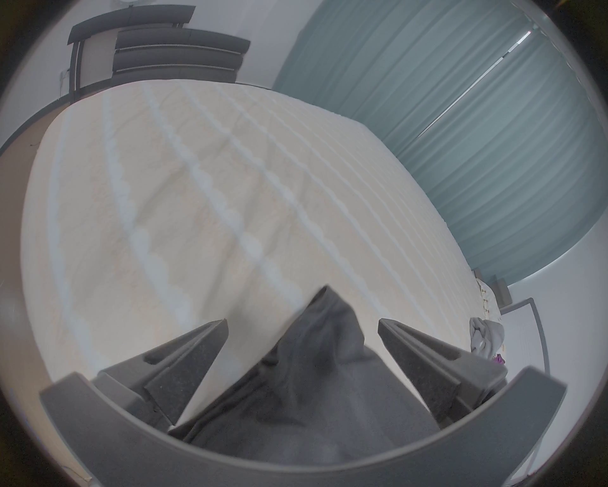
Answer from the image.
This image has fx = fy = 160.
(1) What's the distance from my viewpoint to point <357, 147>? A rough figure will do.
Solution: 49 centimeters
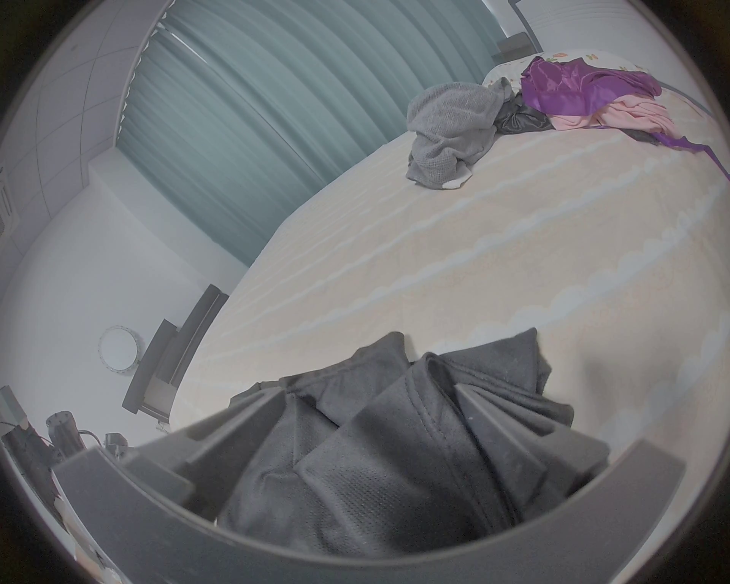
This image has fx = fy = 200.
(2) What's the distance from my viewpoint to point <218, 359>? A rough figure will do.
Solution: 42 centimeters
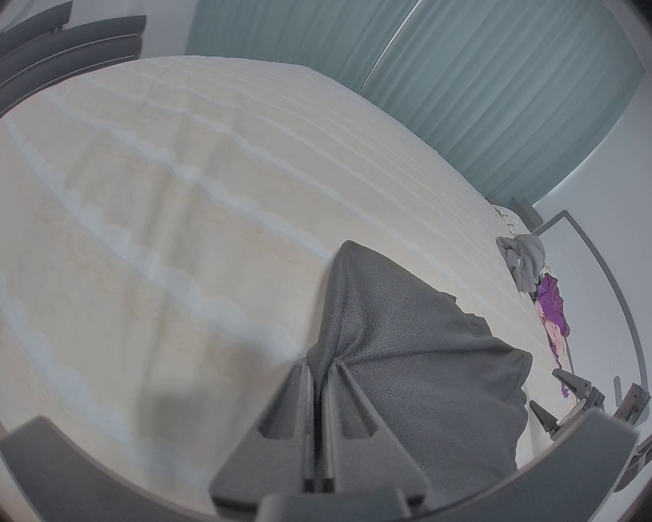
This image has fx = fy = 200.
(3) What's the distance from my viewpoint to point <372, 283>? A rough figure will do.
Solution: 14 centimeters
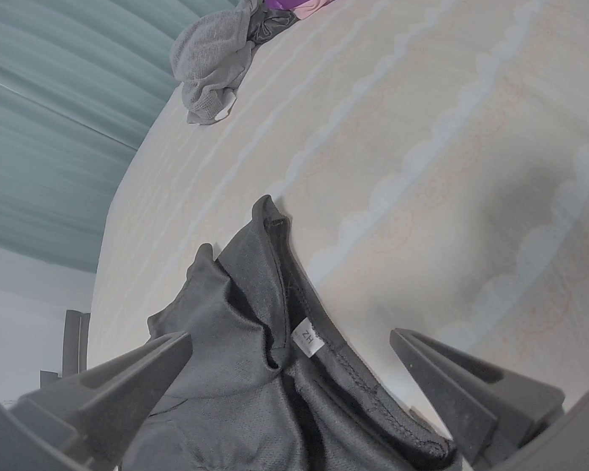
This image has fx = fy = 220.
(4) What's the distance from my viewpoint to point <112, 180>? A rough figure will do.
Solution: 135 centimeters
